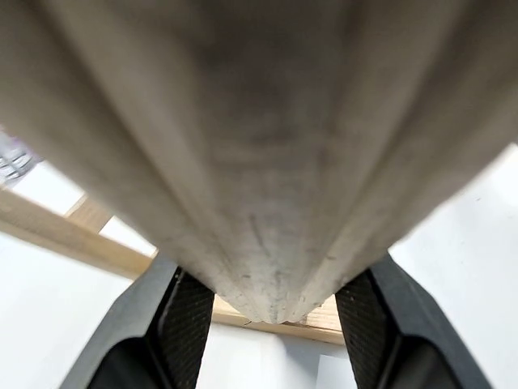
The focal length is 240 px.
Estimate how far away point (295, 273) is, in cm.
6.7
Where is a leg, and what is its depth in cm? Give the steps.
Position in the image: (267, 147)
Edges: (47, 161), (493, 161)
Span in pixels = 493 - 47 = 446 px
Physical span ≈ 7.6 cm
Distance from the camera = focal length * physical span / span in pixels = 240 * 7.6 / 446 = 4.1 cm
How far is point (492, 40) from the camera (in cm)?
3.2
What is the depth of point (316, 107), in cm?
3.5
